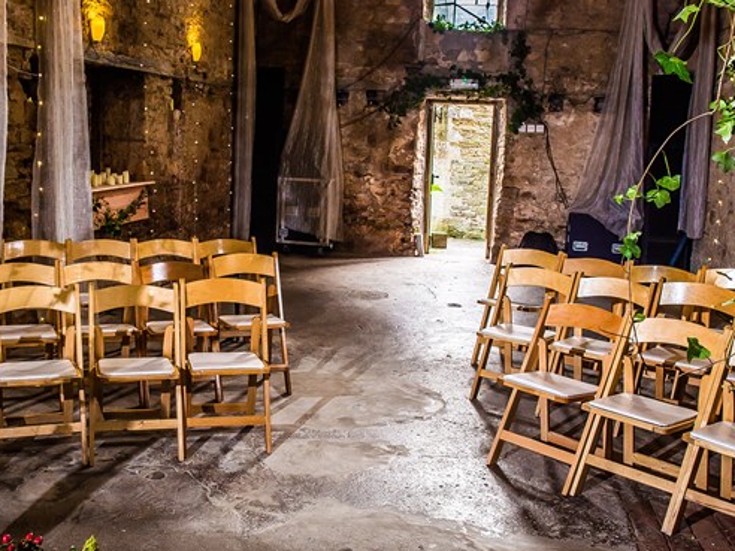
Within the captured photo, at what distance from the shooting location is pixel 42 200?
6011mm

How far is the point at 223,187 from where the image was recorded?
401 inches

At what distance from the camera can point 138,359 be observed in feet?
13.5

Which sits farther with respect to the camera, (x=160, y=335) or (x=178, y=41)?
(x=178, y=41)

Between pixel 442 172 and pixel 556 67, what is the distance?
12.8 ft

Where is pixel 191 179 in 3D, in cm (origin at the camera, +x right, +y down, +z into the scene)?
(-199, -108, 916)

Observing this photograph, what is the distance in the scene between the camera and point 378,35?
1115cm

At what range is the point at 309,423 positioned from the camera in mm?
4579

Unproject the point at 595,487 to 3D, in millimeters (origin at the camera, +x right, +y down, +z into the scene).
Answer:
(1039, 974, 3978)

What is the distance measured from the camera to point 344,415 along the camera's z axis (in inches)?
187

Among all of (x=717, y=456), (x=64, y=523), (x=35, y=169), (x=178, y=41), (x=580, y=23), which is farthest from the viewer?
(x=580, y=23)

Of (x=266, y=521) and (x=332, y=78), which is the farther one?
(x=332, y=78)

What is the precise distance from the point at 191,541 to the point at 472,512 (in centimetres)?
120

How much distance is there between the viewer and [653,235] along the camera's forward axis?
10491mm

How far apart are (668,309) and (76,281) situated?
5296mm

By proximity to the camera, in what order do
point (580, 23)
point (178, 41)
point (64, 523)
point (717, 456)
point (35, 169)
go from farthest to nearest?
point (580, 23) > point (178, 41) > point (35, 169) > point (717, 456) > point (64, 523)

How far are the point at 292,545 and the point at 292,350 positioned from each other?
3.03 metres

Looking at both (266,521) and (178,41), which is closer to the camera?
(266,521)

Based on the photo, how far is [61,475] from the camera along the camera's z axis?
143 inches

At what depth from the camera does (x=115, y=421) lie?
4010mm

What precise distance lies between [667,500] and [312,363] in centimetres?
260

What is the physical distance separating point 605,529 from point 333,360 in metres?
2.68

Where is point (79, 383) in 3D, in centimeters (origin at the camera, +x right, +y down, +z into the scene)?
(-136, 51, 381)
